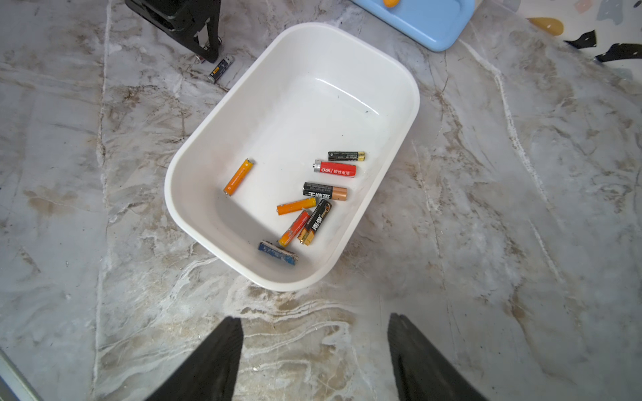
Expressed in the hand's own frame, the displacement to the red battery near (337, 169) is 22 millimeters right, 1 millimeter up and 184 millimeters forward.
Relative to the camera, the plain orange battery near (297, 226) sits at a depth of 240 millimeters.
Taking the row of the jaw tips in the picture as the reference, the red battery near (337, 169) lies above it.
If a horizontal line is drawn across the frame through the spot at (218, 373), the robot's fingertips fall above it.
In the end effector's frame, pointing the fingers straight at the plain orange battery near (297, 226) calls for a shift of 22 millimeters left and 43 millimeters down.
